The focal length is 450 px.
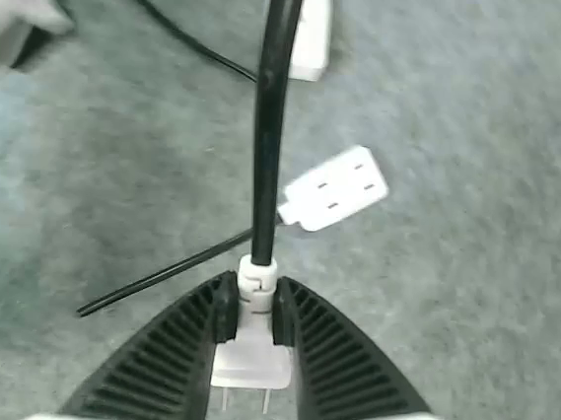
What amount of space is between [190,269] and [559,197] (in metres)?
0.222

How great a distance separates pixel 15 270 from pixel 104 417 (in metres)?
0.214

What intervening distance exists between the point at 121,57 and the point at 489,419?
30.3cm

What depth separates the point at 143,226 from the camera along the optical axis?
25.7 centimetres

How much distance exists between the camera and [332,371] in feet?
0.302

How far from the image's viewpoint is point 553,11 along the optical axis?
263mm

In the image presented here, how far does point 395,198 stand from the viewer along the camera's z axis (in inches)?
10.44

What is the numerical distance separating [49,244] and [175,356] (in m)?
0.194

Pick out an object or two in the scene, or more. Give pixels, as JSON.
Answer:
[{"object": "white two-prong plug", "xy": [250, 360]}, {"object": "thin black cord", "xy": [160, 275]}]

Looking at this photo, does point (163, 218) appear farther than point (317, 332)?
Yes

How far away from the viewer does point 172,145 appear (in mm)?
255

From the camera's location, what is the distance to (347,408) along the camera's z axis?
8.2 cm

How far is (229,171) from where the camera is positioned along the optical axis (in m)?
0.258

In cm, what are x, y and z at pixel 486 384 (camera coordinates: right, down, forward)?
(12.4, 10.5, 27.3)

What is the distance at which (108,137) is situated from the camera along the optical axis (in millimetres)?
252

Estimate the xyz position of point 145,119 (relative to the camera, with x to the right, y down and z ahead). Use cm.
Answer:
(-7.7, -5.1, 25.3)

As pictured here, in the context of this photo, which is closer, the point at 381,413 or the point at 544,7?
the point at 381,413

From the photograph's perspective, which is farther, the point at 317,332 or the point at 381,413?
the point at 317,332
